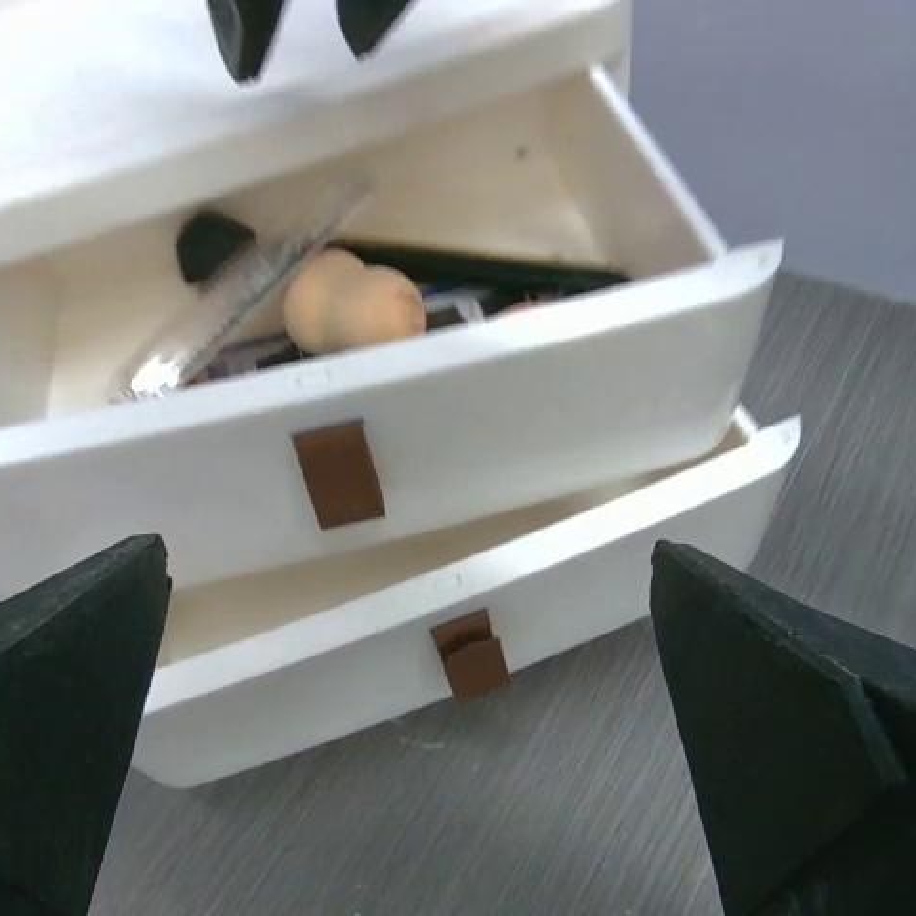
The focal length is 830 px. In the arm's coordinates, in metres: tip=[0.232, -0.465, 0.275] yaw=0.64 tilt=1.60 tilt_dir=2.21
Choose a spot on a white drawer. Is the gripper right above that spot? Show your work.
White drawer: pixel (300, 659)
Going straight down, the gripper lands at: (509, 911)
Offset right in the image ≈ -0.049 m
Offset up in the image ≈ 0.034 m
Image right, in the arm's axes = (cos(yaw), sin(yaw)) = (cos(0.64), sin(0.64)) = (0.802, 0.597)
Image up, in the arm's axes = (-sin(yaw), cos(yaw)) = (-0.597, 0.802)
Move = offset right × image right + offset up × image up = -0.049 × (0.802, 0.597) + 0.034 × (-0.597, 0.802) = (-0.060, -0.002) m
Goal = tip + move = (0.232, -0.465) + (-0.060, -0.002) = (0.172, -0.467) m
Length of the move = √((-0.060)² + (-0.002)²) = 0.060 m
Lined up (within 0.02 m)? 0.060 ≥ 0.02, so no
